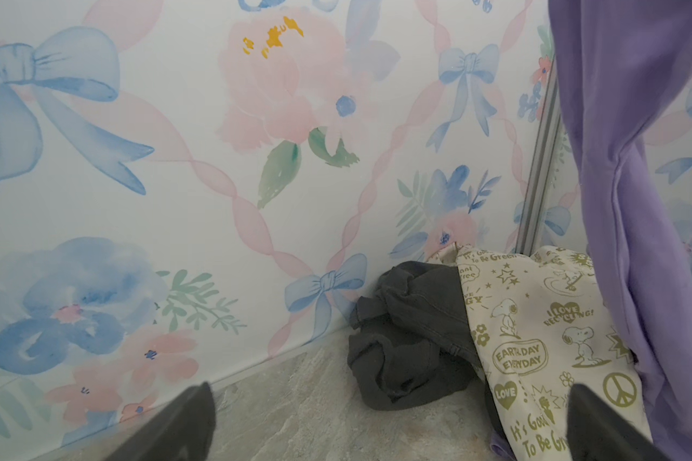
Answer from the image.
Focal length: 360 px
How far must the fingertips go to be at the cloth at column 414, row 361? No need to be exact.
37 centimetres
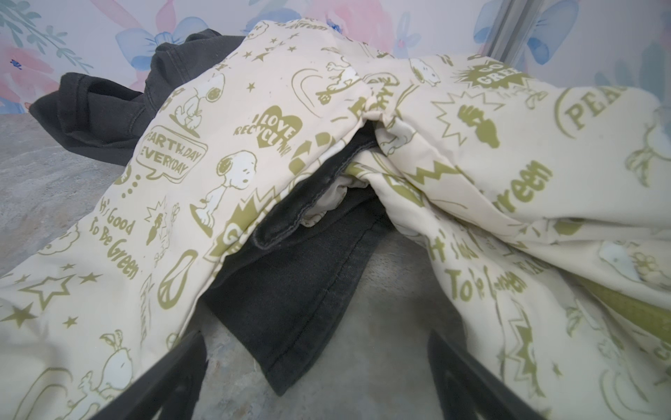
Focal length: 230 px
How far must the fingertips go to be at the dark garment at column 96, row 116? No need to be exact.
30 centimetres
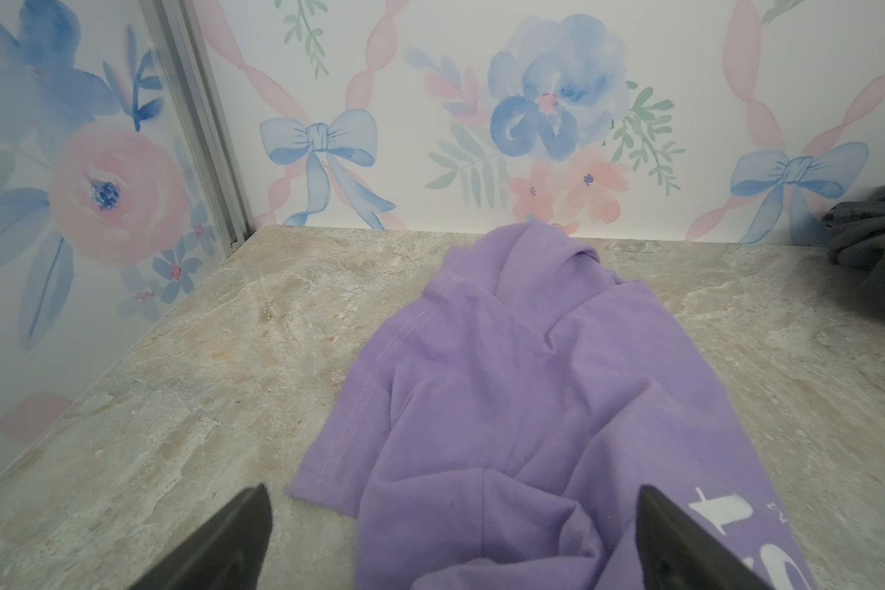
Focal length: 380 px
How far must the fingertips go to be at the lavender cloth at column 534, row 392? No need to be exact.
16 centimetres
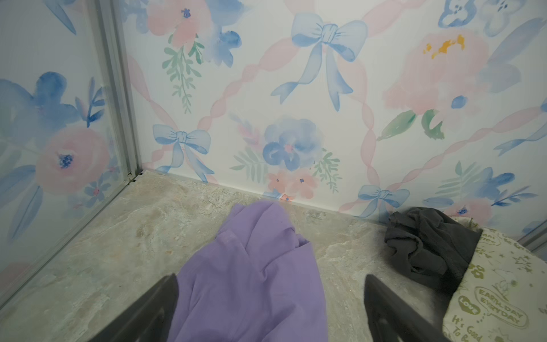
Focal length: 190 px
How far must the fingertips go to be at the lavender cloth at column 251, row 295? No need to be exact.
25 centimetres
